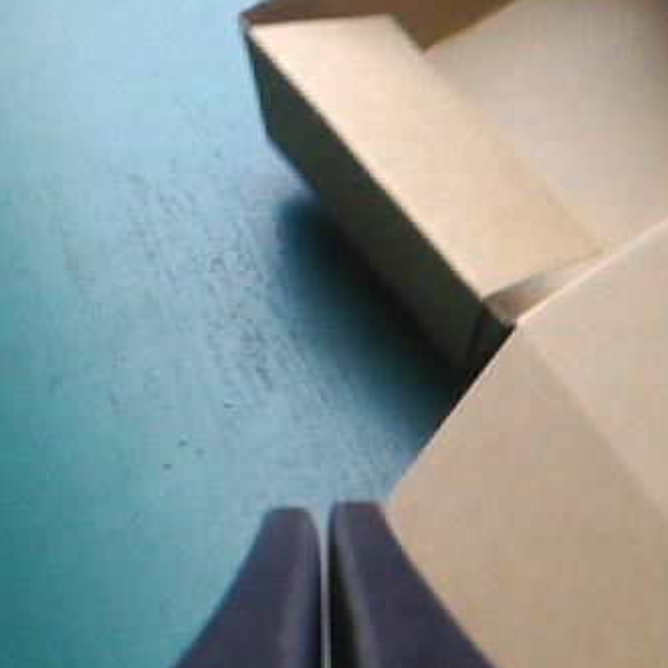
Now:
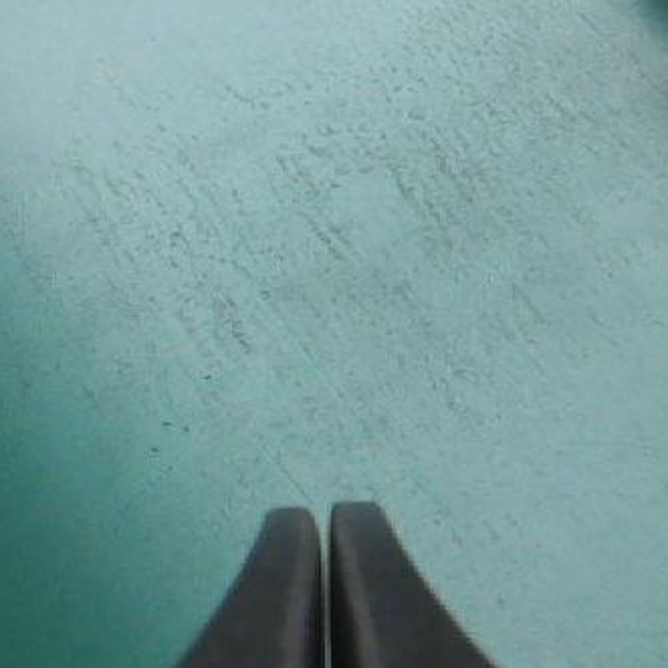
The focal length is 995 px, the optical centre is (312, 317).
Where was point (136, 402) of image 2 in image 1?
[157, 417]
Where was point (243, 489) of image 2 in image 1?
[245, 519]
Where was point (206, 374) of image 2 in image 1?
[227, 402]
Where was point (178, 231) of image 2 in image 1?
[220, 258]
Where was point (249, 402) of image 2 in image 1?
[262, 437]
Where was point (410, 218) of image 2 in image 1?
hidden
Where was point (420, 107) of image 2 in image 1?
hidden
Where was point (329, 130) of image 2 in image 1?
hidden
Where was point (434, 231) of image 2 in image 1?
hidden
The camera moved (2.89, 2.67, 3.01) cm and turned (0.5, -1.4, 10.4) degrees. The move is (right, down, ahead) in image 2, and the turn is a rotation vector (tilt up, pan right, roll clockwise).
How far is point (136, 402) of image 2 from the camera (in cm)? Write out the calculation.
Match in image 1: (157, 417)
Lens distortion: small
Without the rotation = (157, 417) rotated by (-0.5, 1.4, -10.4) degrees = (203, 449)
Shift in x = 203 − 136 = 67 px
Pixels from centre = 203 − 312 = -109 px
Depth = (focal length × move right − pixels from centre × move ahead) ÷ shift = (995 × 2.89 − (-109) × 3.01) ÷ 67 = (2875.55 − (-328.09)) ÷ 67 = 3203.64 ÷ 67 = 47.8 cm
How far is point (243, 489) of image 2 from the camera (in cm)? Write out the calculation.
Match in image 1: (245, 519)
Lens distortion: small
Without the rotation = (245, 519) rotated by (-0.5, 1.4, -10.4) degrees = (308, 534)
Shift in x = 308 − 243 = 65 px
Pixels from centre = 308 − 312 = -4 px
Depth = (focal length × move right − pixels from centre × move ahead) ÷ shift = (995 × 2.89 − (-4) × 3.01) ÷ 65 = (2875.55 − (-12.04)) ÷ 65 = 2887.59 ÷ 65 = 44.4 cm
